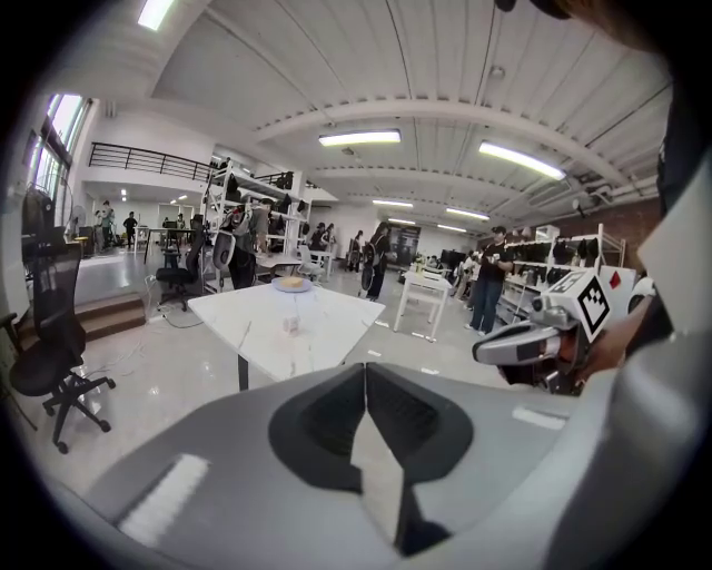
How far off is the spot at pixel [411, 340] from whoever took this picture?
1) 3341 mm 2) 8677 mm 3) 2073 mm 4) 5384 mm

3

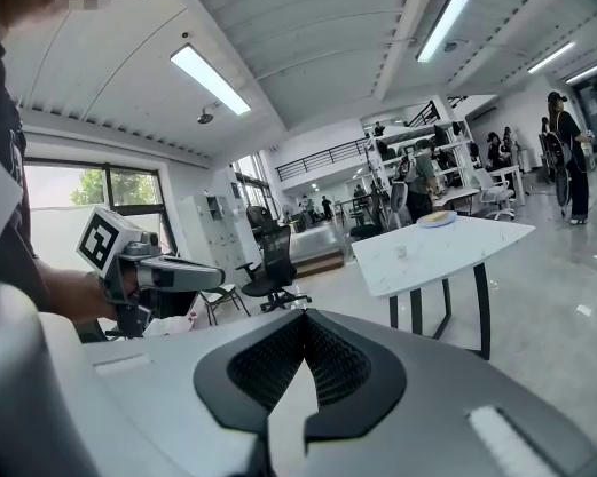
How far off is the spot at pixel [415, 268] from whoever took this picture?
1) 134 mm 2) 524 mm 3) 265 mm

2

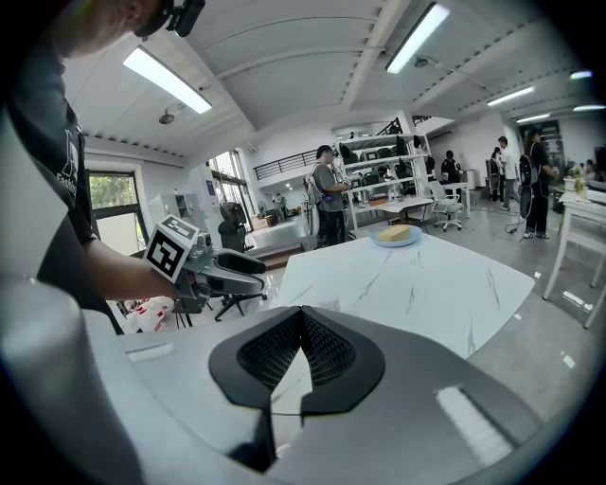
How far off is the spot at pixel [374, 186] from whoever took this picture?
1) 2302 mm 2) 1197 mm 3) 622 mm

1

